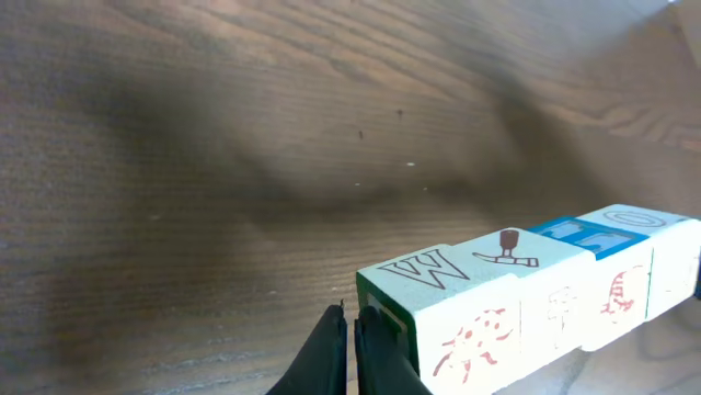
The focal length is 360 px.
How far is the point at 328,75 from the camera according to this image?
0.205m

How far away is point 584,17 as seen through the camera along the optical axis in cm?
44.7

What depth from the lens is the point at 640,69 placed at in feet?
1.659

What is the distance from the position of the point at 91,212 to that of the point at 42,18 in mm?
80

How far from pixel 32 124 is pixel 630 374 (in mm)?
414

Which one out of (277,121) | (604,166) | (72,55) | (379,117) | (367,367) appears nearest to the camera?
(367,367)

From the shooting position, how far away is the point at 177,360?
0.132 meters

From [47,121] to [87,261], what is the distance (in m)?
0.054

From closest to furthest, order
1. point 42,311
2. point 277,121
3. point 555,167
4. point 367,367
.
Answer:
point 367,367 → point 42,311 → point 277,121 → point 555,167

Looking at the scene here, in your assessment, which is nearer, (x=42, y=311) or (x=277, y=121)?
(x=42, y=311)

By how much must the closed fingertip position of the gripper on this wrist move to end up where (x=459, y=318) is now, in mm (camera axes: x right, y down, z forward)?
(26, -6, -12)

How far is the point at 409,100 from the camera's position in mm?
235

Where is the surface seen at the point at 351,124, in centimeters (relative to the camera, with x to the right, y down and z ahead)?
(-0.2, -4.2, 20.4)

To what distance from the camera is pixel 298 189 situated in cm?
17.6

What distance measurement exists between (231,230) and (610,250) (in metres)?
0.140

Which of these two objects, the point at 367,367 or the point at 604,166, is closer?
the point at 367,367

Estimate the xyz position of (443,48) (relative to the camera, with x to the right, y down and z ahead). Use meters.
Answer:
(0.068, -0.114, 0.271)

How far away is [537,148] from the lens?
0.303 meters

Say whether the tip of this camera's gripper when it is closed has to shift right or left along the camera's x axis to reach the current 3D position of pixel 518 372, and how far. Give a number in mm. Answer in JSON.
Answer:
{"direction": "right", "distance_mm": 46}

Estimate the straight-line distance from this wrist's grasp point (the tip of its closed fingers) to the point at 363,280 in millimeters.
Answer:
12

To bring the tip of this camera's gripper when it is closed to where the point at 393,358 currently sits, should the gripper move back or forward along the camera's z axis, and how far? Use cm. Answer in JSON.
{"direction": "back", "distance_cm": 3.0}

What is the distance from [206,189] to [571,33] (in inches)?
17.65

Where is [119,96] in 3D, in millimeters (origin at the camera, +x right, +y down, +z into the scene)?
(-96, -42, 145)

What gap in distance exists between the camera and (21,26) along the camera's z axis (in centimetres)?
13.4

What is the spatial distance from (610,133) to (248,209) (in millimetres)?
414

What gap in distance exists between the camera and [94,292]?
12.4cm

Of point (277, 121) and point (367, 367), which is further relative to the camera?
point (277, 121)
